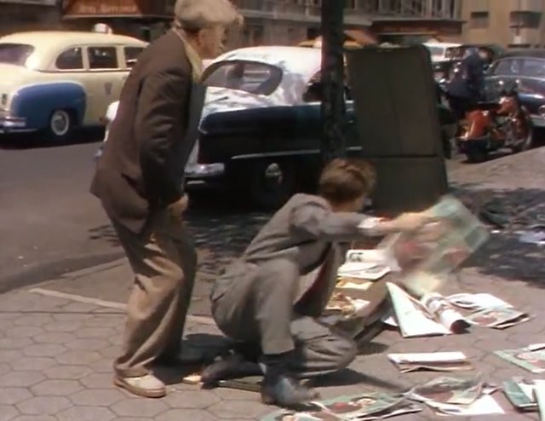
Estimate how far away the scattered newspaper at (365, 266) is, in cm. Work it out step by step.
Opposite edges: (338, 268), (392, 268)
True size: about 32.9 cm
Size in the image = 392 - 338 = 54 px
Focal length: about 1040 px
Depth = focal length * true size / size in the image = 1040 * 32.9 / 54 = 633.6 cm
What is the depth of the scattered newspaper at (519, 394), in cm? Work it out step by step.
Opposite edges: (502, 390), (534, 390)
True size: about 14.9 cm
Size in the image = 534 - 502 = 32 px
Depth = focal length * true size / size in the image = 1040 * 14.9 / 32 = 484.2 cm
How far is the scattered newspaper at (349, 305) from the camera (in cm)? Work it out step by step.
Opposite edges: (332, 294), (367, 304)
True size: about 20.2 cm
Size in the image = sqrt((367 - 332)^2 + (304 - 294)^2) = 36 px
Depth = focal length * true size / size in the image = 1040 * 20.2 / 36 = 583.6 cm
